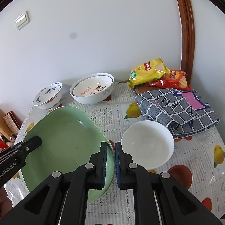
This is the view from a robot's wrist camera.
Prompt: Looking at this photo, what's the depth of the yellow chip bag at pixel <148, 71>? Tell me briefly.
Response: Maybe 39.4 cm.

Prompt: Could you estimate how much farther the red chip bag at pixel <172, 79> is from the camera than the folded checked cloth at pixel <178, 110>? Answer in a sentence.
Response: My estimate is 7.6 cm.

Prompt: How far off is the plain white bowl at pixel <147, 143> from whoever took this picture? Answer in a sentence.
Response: It's roughly 26.7 cm from the lens.

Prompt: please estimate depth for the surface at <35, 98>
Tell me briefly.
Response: About 44.9 cm from the camera.

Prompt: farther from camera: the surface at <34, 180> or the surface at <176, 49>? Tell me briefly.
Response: The surface at <176, 49>, by depth.

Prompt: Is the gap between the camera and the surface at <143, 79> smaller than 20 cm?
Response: No.

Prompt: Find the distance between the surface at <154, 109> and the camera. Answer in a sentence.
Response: I'd estimate 27.4 cm.

